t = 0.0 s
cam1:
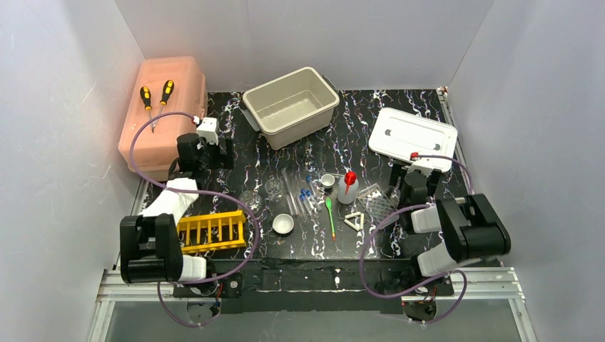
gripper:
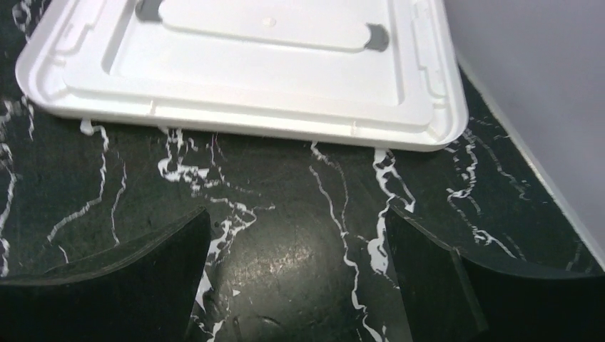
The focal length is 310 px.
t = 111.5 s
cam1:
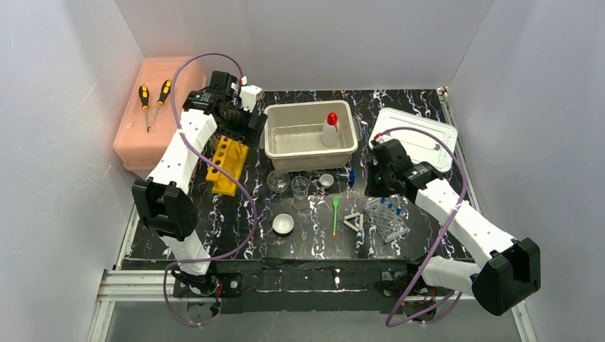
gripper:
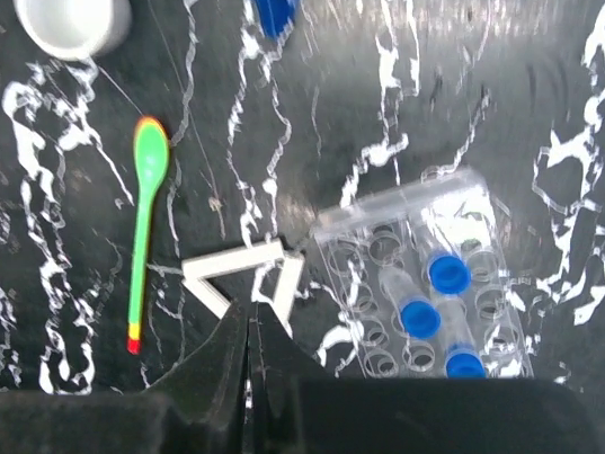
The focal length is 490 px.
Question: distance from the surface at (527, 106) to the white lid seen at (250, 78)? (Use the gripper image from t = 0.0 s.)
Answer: It comes to 232 millimetres.

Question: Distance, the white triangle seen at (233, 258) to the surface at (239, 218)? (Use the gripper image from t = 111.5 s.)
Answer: 22 millimetres or so.

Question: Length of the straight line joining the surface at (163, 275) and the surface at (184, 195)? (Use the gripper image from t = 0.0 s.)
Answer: It comes to 95 millimetres.

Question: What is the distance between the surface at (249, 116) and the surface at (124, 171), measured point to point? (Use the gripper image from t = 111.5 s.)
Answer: The distance is about 77 millimetres.

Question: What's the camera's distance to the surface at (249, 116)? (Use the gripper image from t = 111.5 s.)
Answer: I'd estimate 247 millimetres.

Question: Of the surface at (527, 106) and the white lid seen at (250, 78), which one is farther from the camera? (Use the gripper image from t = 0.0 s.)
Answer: The surface at (527, 106) is the farther one.

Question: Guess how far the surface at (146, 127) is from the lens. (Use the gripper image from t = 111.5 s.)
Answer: The depth is 243 millimetres.

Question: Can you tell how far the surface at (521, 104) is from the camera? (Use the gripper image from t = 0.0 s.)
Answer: About 263 millimetres from the camera.

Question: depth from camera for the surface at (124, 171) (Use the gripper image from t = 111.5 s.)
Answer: 263 millimetres or so.

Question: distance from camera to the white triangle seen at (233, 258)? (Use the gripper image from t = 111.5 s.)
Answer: 259 millimetres from the camera.

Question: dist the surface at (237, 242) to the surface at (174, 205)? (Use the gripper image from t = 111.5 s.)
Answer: About 40 millimetres apart.

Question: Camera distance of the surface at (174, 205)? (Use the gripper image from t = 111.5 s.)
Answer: Around 265 millimetres.

